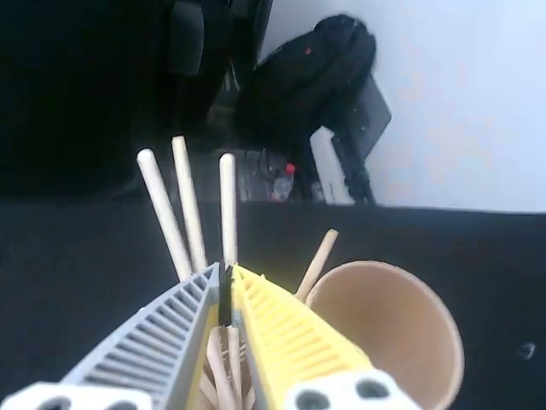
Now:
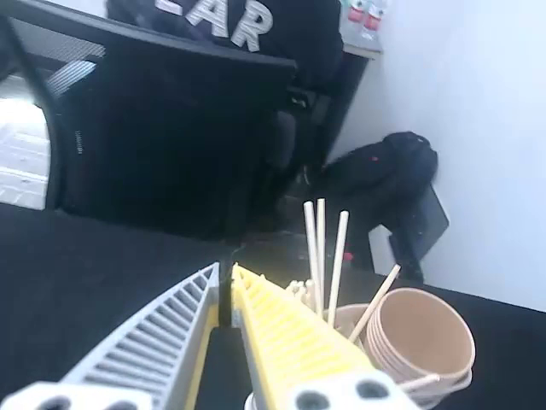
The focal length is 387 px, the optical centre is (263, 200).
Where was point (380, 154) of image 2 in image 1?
[314, 44]
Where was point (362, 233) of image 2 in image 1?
[303, 140]
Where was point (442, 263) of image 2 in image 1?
[387, 161]
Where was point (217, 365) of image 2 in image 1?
hidden
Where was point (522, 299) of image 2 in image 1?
[473, 191]
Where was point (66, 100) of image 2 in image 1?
out of view
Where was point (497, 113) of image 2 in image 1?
out of view
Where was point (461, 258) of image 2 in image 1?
[406, 153]
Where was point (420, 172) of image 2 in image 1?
[358, 61]
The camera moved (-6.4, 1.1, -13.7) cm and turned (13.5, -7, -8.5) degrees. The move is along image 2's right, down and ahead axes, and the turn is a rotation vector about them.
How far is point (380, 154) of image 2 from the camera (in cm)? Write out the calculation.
Same point in image 1: (314, 44)
Lens distortion: small
With the camera's turn undone = (314, 44) rotated by (-13.5, 7, 8.5) degrees = (374, 152)
Parallax in x = 374 - 380 = -6 px, too small to triangulate
Depth ≈ 129.4 cm
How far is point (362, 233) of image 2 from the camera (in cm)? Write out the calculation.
Same point in image 1: (303, 140)
Lens distortion: small
With the camera's turn undone = (303, 140) rotated by (-13.5, 7, 8.5) degrees = (353, 241)
Parallax in x = 353 - 362 = -9 px, too small to triangulate
Depth ≈ 137.7 cm
